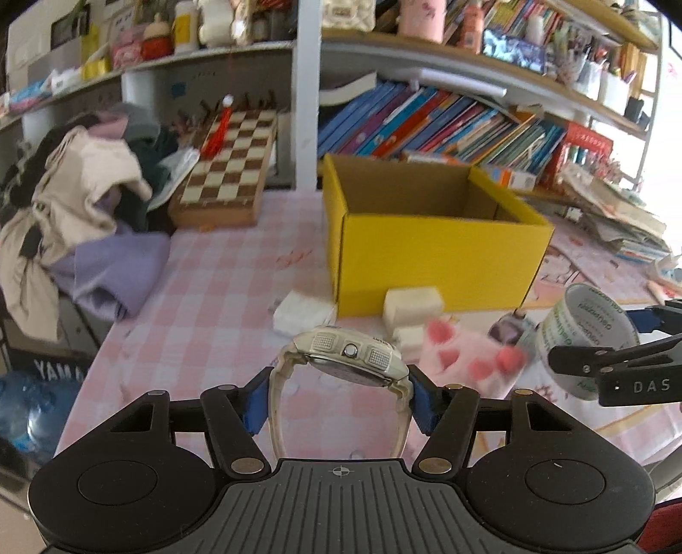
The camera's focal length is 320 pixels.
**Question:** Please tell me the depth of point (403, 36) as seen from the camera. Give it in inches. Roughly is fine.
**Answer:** 18

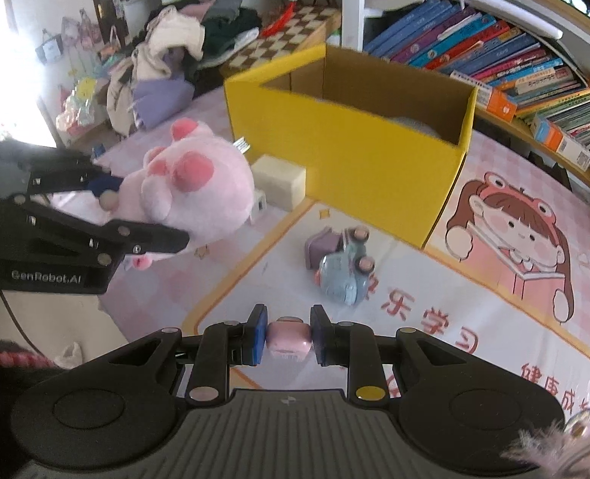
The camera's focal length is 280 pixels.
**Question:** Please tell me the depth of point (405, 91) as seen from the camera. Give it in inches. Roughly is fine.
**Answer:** 14

